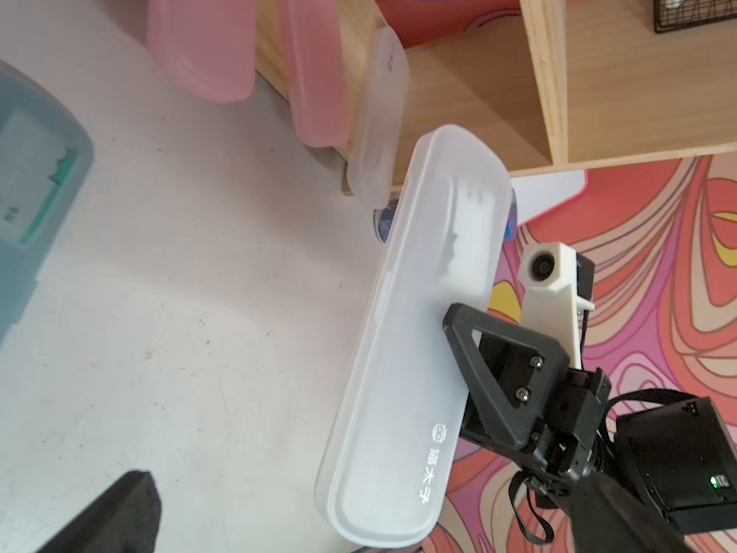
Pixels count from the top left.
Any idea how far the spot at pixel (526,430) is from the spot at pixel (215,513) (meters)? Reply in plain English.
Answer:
Straight-line distance, the spot at pixel (526,430) to the spot at pixel (215,513): 0.289 metres.
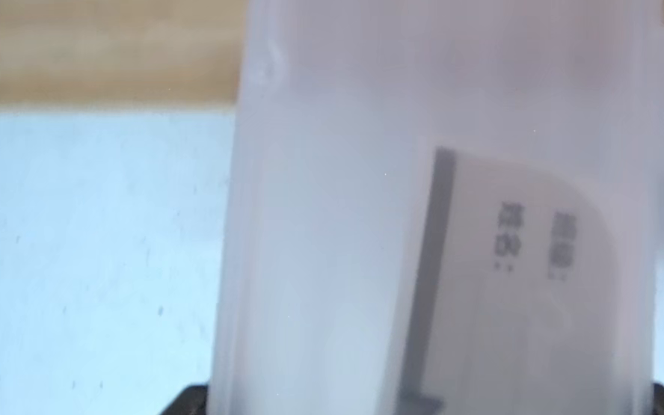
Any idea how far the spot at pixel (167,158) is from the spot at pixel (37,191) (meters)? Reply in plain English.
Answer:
Straight-line distance, the spot at pixel (167,158) to the spot at pixel (37,191): 0.049 metres.
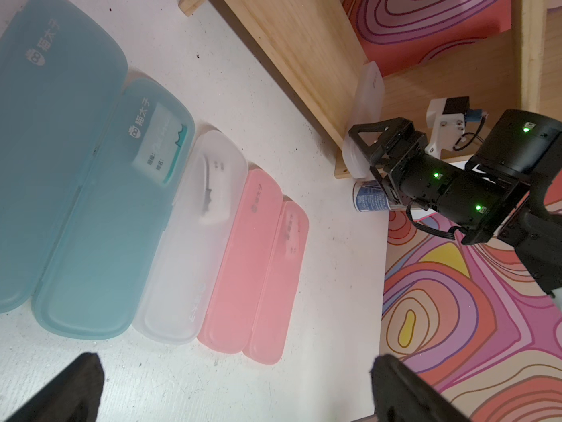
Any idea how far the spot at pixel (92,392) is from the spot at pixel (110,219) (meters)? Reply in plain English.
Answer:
Straight-line distance, the spot at pixel (92,392) to the spot at pixel (110,219): 0.157 metres.
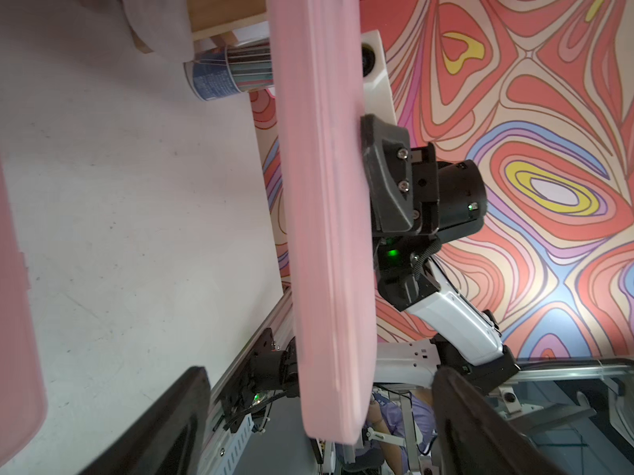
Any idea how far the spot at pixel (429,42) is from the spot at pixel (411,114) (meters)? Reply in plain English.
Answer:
Straight-line distance, the spot at pixel (429,42) to the spot at pixel (411,114): 0.160 metres.
